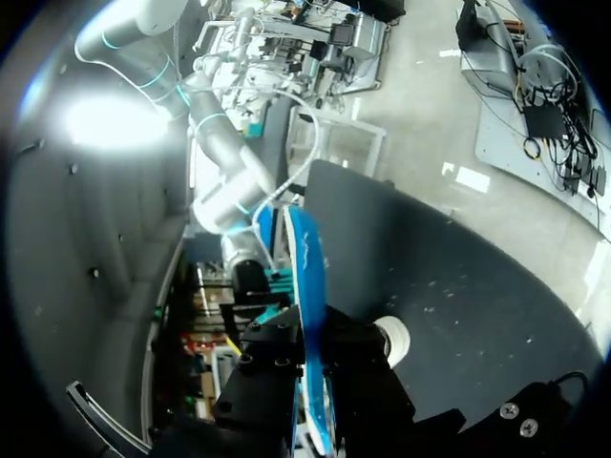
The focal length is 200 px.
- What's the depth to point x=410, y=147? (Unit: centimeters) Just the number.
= 107.4
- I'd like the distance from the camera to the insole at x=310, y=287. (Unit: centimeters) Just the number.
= 9.1
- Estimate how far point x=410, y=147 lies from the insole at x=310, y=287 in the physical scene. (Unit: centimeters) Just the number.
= 129.3
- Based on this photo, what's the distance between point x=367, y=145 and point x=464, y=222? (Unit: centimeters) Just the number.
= 105.5
